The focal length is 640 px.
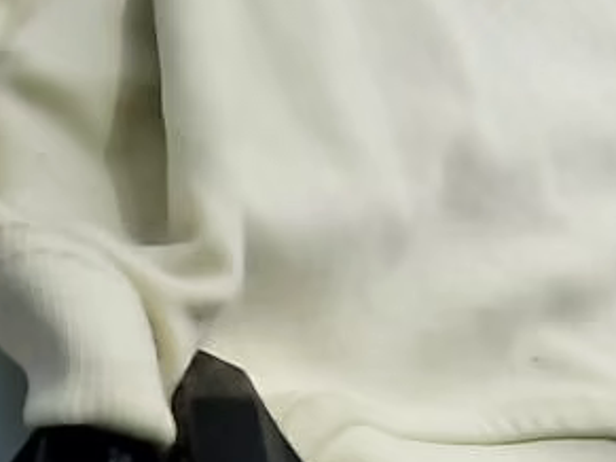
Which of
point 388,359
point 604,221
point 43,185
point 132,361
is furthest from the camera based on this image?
point 604,221

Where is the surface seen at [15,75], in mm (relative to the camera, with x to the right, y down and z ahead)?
(-48, -26, 104)

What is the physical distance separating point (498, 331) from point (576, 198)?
5.0 centimetres

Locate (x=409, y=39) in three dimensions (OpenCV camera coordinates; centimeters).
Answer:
(2.2, -4.3, 16.3)

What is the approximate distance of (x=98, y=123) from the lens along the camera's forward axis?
10.9cm

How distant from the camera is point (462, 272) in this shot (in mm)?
146

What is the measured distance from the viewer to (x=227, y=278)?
99 millimetres

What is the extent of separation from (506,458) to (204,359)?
0.239ft

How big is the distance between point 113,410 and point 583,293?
0.13m

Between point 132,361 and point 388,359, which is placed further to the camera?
point 388,359

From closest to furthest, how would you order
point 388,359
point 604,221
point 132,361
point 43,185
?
point 132,361
point 43,185
point 388,359
point 604,221

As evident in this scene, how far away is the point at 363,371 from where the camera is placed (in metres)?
0.12

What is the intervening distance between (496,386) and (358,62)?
0.07 m

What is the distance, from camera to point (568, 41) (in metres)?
0.20

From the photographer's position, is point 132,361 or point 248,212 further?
point 248,212

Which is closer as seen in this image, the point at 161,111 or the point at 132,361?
the point at 132,361

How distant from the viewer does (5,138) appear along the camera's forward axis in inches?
3.88

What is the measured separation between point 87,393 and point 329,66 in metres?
0.10

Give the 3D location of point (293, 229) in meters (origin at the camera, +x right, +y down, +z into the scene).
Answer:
(-0.003, 0.000, 0.114)

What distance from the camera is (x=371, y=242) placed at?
0.13 m

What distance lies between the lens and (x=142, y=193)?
10.7 centimetres

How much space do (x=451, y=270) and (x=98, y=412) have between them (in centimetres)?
9.7

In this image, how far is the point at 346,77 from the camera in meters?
0.14
